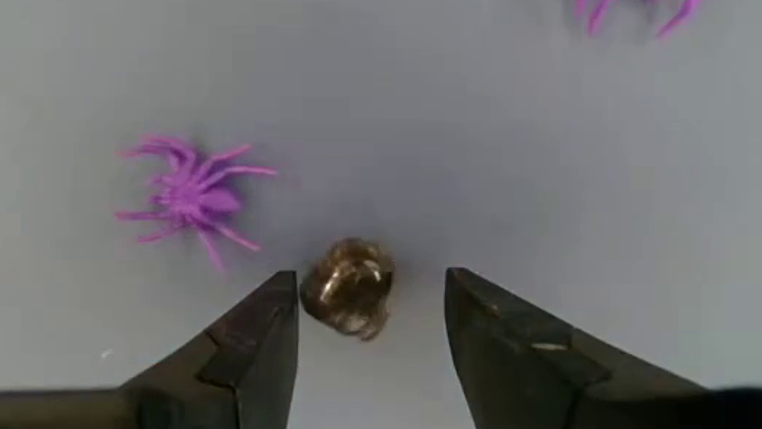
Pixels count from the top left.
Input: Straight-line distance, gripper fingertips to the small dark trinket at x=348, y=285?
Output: approx 0.9 centimetres
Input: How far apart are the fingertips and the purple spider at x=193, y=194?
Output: approx 4.6 centimetres
